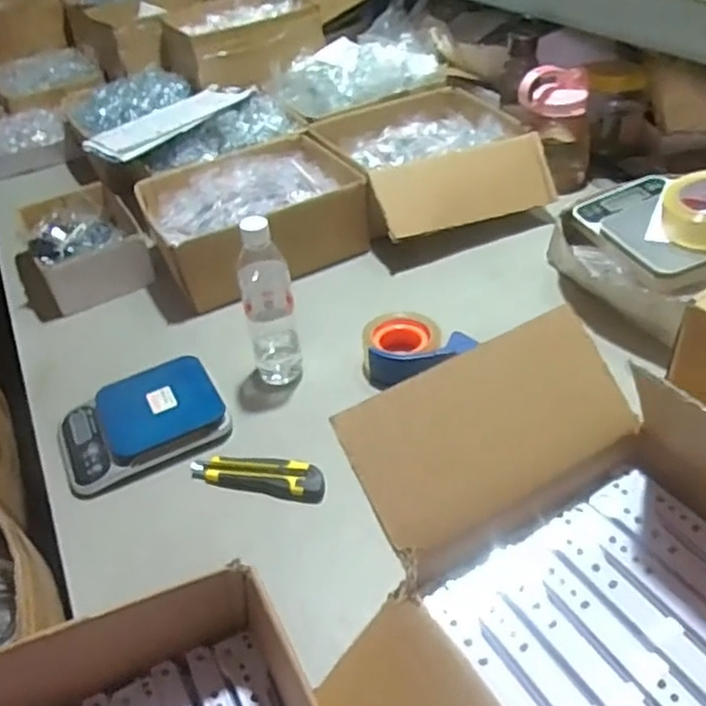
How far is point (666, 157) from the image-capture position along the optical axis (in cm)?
124.7

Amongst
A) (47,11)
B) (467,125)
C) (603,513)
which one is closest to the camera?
(603,513)

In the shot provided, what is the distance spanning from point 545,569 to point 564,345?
0.585 ft

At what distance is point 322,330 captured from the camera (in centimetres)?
95.5

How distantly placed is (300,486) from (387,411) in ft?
0.857

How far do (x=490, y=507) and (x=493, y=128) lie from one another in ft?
2.972

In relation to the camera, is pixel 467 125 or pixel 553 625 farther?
pixel 467 125

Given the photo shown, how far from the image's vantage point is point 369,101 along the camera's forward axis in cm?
131.6

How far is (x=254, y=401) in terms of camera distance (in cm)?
85.4

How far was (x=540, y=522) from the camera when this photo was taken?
0.526 m

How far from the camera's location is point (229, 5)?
1.529m

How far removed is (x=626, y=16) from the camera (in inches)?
42.51

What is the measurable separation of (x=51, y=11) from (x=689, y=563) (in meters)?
2.049

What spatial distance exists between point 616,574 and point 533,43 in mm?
1045

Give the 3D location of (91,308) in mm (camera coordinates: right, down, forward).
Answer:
(-422, -71, 1050)

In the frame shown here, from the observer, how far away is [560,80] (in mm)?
1138

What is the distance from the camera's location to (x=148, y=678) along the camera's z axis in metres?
0.517

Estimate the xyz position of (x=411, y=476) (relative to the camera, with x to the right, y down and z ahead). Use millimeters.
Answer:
(43, 91, 492)

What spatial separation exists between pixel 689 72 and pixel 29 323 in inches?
48.03

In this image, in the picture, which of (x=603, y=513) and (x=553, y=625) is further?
(x=603, y=513)

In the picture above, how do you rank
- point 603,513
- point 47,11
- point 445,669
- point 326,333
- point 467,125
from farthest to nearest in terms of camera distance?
point 47,11 > point 467,125 > point 326,333 > point 603,513 > point 445,669

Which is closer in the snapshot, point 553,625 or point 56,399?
point 553,625

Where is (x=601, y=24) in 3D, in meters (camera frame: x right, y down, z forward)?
(0.413, -0.548, 1.127)
